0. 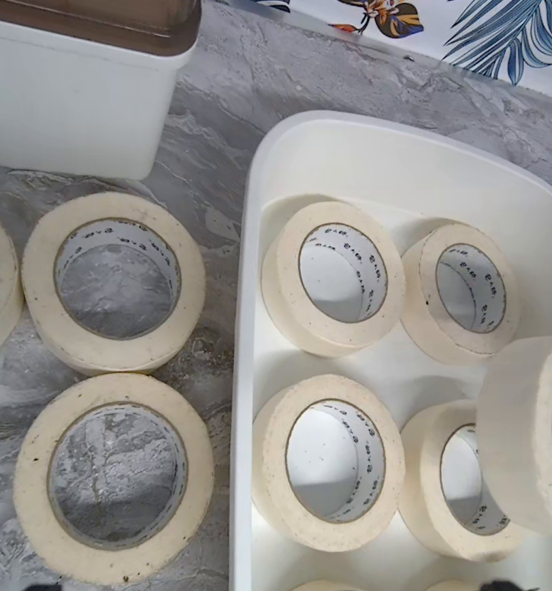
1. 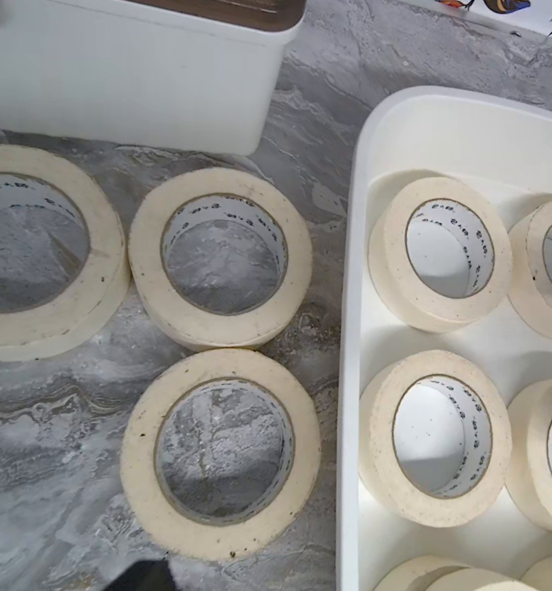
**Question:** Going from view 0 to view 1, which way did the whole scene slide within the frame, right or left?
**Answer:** right

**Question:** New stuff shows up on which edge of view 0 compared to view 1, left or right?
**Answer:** right

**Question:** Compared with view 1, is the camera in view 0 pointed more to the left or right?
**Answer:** right

